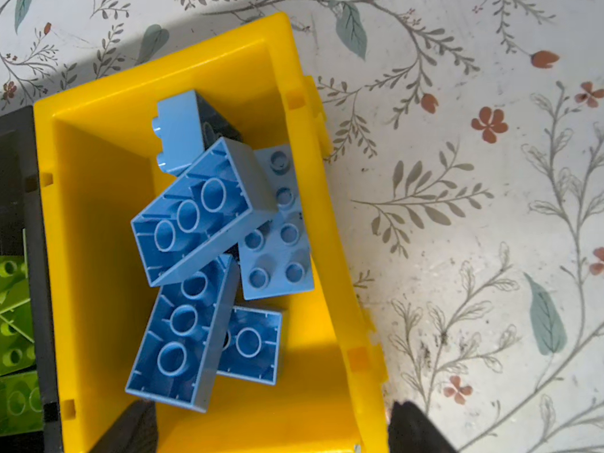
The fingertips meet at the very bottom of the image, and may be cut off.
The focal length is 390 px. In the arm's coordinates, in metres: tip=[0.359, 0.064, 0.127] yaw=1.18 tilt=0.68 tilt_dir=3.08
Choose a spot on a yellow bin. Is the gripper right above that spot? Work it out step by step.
Yellow bin: at (93, 224)
Going straight down, the gripper lands at: (333, 348)
Gap right in the picture ≈ -0.103 m
Gap up in the picture ≈ 0.055 m
Picture right, in the arm's axes = (cos(yaw), sin(yaw)) = (cos(1.18), sin(1.18)) = (0.381, 0.925)
Picture up, in the arm's axes = (-sin(yaw), cos(yaw)) = (-0.925, 0.381)
Move = gap right · picture right + gap up · picture up = -0.103 · (0.381, 0.925) + 0.055 · (-0.925, 0.381) = (-0.090, -0.074) m
New position = tip + move = (0.359, 0.064) + (-0.090, -0.074) = (0.269, -0.010) m
Length of the move = √((-0.090)² + (-0.074)²) = 0.117 m
Lined up (within 0.02 m)? 0.117 ≥ 0.02, so no
